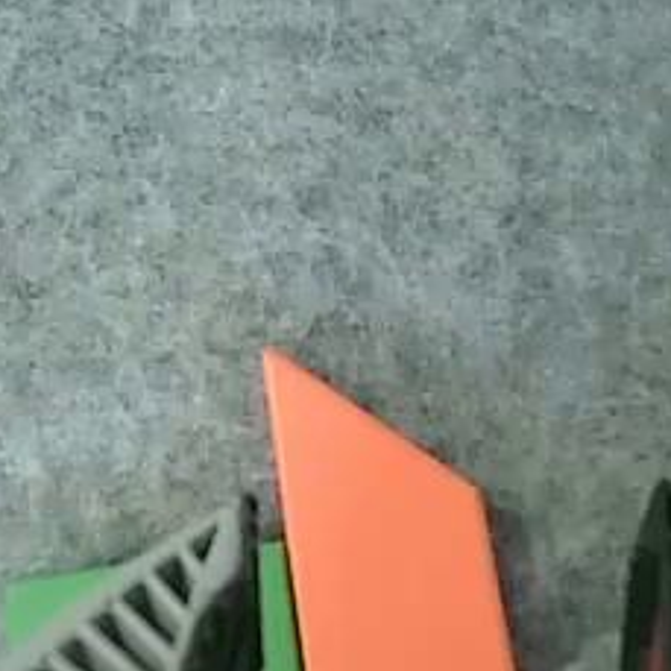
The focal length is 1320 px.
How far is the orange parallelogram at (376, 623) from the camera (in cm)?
16.0
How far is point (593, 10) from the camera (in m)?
0.197
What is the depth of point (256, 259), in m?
0.186
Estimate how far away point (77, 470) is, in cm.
17.8
